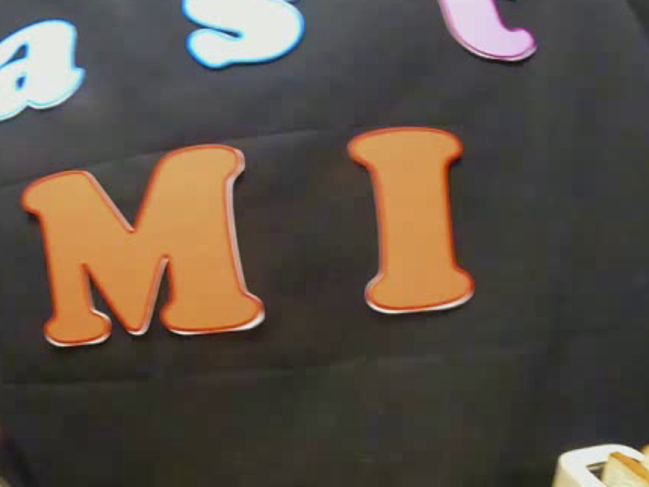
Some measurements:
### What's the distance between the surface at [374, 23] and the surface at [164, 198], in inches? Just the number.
18.6

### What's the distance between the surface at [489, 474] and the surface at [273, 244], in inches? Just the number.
22.1

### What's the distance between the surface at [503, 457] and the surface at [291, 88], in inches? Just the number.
29.7

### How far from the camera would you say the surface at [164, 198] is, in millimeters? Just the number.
703

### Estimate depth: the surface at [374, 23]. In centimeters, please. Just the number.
72.9

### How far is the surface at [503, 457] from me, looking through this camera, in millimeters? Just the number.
701

